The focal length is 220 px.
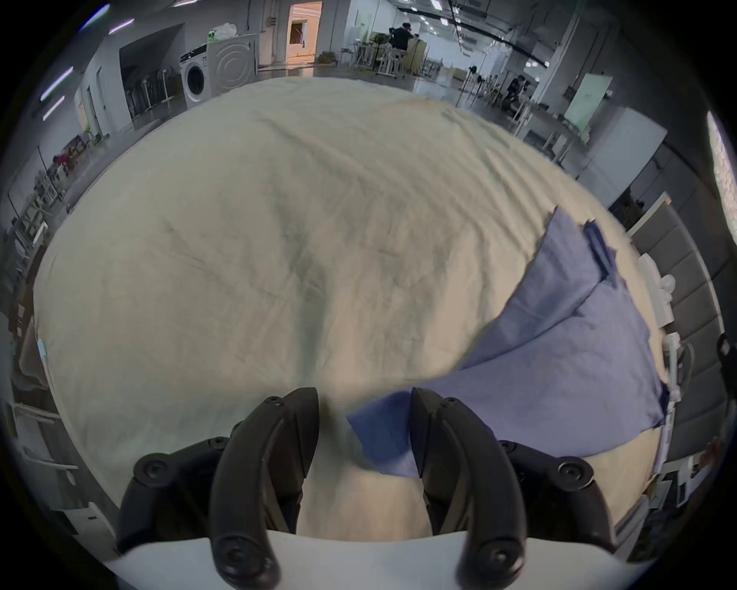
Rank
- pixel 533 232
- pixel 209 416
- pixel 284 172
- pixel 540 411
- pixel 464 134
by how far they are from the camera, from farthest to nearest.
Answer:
pixel 464 134
pixel 533 232
pixel 284 172
pixel 540 411
pixel 209 416

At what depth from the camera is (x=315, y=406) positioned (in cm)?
10.1

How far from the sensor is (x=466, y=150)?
0.302 metres

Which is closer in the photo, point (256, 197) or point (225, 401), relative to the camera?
point (225, 401)

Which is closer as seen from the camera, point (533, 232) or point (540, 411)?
point (540, 411)

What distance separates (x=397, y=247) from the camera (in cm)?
16.7

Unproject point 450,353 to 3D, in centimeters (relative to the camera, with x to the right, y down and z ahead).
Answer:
(5.4, 3.8, 13.5)

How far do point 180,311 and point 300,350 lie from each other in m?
0.095

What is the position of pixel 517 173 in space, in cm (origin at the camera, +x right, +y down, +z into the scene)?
(28.6, -23.6, 31.2)

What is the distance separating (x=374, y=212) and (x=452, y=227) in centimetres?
7.6

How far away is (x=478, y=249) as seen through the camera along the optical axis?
183 millimetres

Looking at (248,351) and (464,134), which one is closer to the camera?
(248,351)

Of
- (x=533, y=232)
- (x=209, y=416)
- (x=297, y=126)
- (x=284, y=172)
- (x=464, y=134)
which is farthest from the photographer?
(x=464, y=134)

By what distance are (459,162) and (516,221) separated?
126mm

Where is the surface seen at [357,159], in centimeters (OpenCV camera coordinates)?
(-1.3, -15.9, 22.2)

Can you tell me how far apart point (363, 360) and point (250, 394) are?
0.070 m

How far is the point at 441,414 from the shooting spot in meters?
0.079

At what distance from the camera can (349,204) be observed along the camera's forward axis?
0.182 m

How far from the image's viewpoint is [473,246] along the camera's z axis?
0.601 ft

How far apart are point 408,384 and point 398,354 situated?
0.77 inches

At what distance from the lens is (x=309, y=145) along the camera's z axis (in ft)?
0.741

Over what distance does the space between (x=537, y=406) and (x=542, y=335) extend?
64 mm

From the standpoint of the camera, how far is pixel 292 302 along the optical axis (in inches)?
5.23
